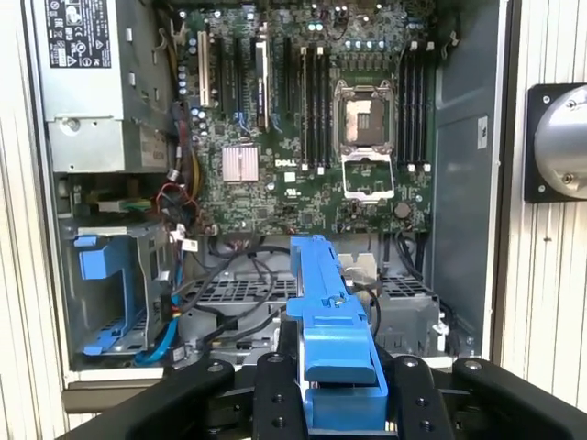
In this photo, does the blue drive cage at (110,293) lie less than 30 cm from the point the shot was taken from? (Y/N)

N

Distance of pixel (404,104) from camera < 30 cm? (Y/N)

N

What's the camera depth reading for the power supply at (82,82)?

About 30.6 cm.

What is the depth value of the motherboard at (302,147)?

Close to 46.6 cm.

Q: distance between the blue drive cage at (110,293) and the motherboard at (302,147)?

Roughly 29.0 cm.

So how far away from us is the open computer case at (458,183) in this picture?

It's roughly 41.4 cm from the lens.

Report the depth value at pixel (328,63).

Maybe 45.0 cm.

